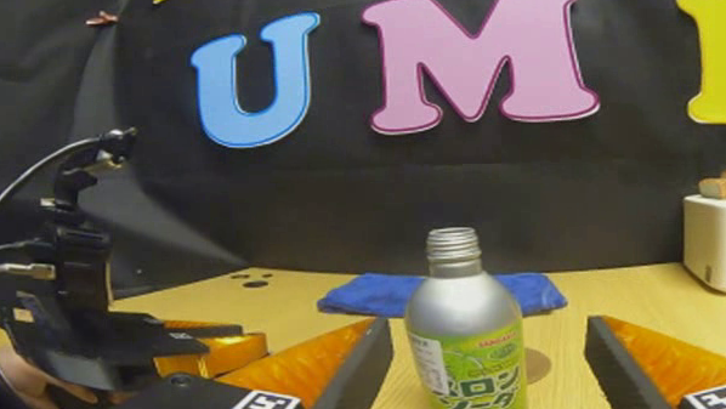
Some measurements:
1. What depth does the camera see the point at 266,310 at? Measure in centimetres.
60.7 cm.
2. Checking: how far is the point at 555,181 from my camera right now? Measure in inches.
22.0 in.
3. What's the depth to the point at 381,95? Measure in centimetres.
64.0 cm.
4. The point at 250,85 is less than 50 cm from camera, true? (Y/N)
N.
